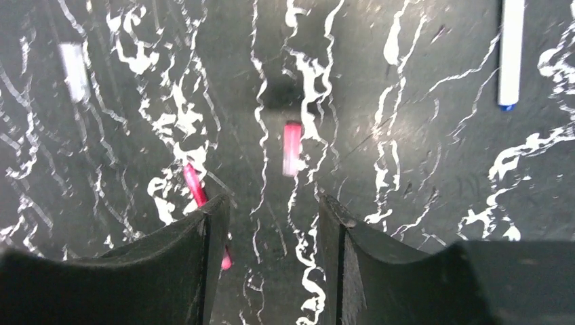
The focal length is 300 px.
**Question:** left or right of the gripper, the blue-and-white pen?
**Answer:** right

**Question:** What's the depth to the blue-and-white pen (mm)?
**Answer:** 184

